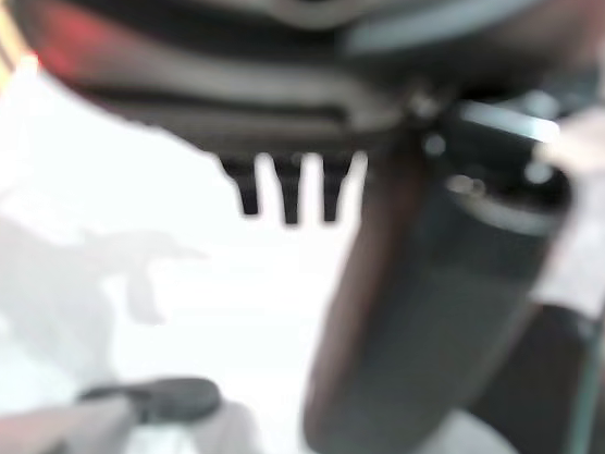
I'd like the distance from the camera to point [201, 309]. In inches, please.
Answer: 20.8 inches
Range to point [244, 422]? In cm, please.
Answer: 49.0 centimetres
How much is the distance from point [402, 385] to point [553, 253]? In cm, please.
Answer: 5.9 centimetres
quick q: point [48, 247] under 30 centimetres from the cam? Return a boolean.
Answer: False
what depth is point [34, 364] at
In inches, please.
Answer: 17.4 inches
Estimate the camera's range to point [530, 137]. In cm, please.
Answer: 6.6 centimetres
